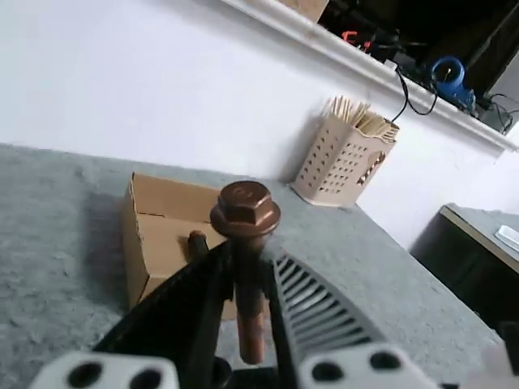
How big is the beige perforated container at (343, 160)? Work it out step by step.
Actual span ≈ 15.8 cm
Edge pixels: (322, 205), (359, 130)
Apparent span = √((359 - 322)² + (205 - 130)²) = 84 px
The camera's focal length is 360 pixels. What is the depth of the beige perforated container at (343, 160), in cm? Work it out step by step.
Depth = focal length · actual span / apparent span = 360 · 15.8 / 84 = 67.7 cm
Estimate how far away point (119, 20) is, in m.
0.41
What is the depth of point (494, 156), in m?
1.18
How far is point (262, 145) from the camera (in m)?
0.64
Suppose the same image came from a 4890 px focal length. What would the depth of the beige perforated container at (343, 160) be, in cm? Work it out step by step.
Depth = focal length · actual span / apparent span = 4890 · 15.8 / 84 = 919.8 cm
